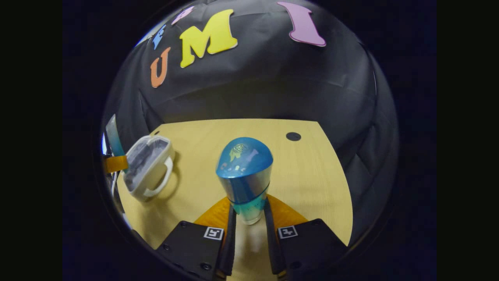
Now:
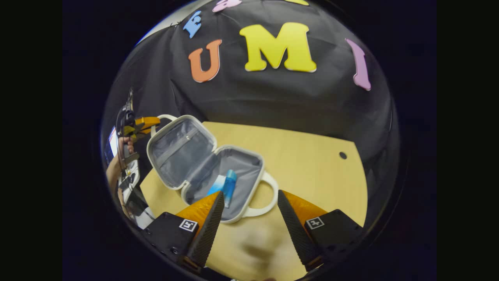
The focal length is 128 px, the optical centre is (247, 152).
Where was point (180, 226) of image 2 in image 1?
on the gripper
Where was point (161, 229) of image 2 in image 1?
on the gripper
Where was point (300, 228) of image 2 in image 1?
on the gripper
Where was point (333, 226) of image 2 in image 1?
on the gripper
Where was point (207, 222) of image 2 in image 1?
on the gripper
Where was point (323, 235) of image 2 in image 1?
on the gripper
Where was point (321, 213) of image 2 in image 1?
on the gripper
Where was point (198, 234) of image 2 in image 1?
on the gripper
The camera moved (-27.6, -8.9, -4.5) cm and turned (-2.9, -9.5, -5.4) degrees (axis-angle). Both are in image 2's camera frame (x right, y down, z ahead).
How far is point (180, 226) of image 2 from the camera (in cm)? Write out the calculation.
In image 1: it moves with the camera, so can't triangulate
Depth ~ 6.8 cm
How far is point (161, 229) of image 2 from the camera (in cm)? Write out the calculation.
In image 1: it moves with the camera, so can't triangulate
Depth ~ 5.9 cm
